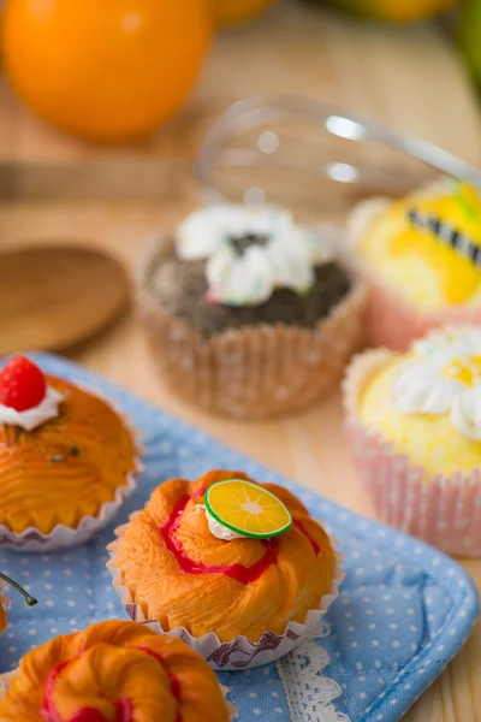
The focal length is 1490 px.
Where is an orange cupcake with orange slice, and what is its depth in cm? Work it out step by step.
Position in the image: (226, 567)
Edge pixels: (113, 543), (334, 593)
Span in the image = √((334 − 113)² + (593 − 543)²) = 227 px
Physical span ≈ 5.6 cm
Depth = focal length × physical span ÷ span in the image = 1490 × 5.6 ÷ 227 = 36.8 cm
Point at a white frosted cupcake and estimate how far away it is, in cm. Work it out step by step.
Position in the image: (249, 312)
Edge pixels: (146, 261), (348, 357)
Span in the image = √((348 − 146)² + (357 − 261)²) = 224 px
Physical span ≈ 7.2 cm
Depth = focal length × physical span ÷ span in the image = 1490 × 7.2 ÷ 224 = 47.9 cm
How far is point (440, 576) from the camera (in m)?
0.410
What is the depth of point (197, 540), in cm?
37.0
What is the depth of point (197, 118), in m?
0.645
